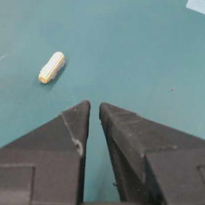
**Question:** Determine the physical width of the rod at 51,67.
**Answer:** 1.1cm

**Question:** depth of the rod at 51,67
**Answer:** 21.8cm

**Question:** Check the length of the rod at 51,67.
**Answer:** 2.5cm

